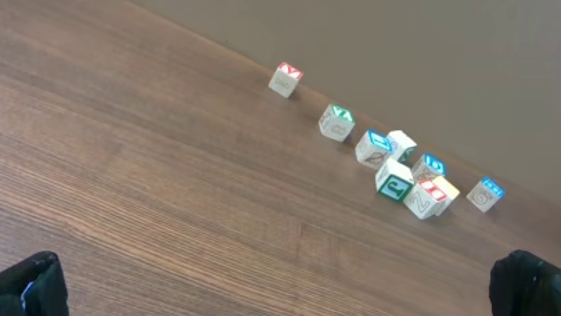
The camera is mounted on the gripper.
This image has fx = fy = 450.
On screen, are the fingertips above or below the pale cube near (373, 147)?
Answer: Below
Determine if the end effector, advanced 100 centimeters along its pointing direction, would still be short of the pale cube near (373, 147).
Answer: No
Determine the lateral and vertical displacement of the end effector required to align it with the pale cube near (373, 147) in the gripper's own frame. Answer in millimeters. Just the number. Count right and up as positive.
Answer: [+98, -189]
